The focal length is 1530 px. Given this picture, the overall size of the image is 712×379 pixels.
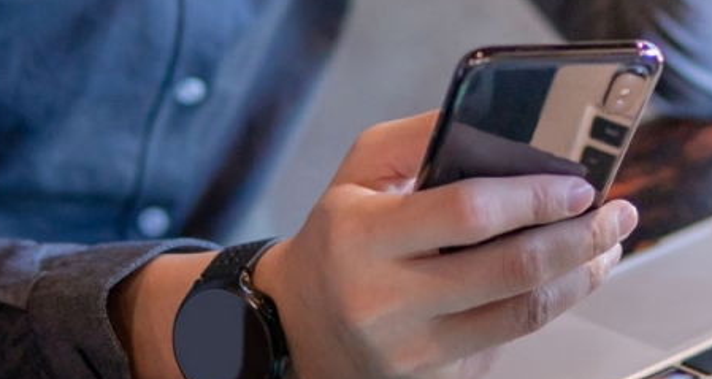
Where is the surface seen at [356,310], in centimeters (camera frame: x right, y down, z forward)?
(0, 5, 66)

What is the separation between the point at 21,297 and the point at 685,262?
16.5 inches

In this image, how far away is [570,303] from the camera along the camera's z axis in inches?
27.1

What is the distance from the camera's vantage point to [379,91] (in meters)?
2.49

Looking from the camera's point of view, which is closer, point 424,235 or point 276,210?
point 424,235

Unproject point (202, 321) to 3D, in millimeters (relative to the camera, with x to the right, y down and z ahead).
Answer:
(-73, 63, 750)

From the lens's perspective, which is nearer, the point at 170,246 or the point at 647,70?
the point at 647,70

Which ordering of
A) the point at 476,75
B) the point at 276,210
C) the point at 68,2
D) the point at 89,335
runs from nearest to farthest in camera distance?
the point at 476,75 < the point at 89,335 < the point at 68,2 < the point at 276,210

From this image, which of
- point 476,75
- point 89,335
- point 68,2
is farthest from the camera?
point 68,2

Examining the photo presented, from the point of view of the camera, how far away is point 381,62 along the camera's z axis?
2.48 m

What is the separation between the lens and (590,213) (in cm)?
66

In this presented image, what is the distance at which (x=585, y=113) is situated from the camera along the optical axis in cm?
68

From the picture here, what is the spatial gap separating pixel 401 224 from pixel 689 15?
0.71m

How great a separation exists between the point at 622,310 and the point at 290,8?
59 cm

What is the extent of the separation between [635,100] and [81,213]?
679 millimetres

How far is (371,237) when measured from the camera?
652mm

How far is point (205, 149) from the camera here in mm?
1349

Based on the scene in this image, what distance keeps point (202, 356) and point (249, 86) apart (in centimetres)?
66

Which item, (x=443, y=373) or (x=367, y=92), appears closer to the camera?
(x=443, y=373)

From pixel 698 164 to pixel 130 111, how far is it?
448mm

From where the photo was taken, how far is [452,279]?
647mm

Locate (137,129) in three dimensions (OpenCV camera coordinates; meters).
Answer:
(-0.17, -0.05, 1.24)

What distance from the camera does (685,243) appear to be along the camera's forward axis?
101 cm
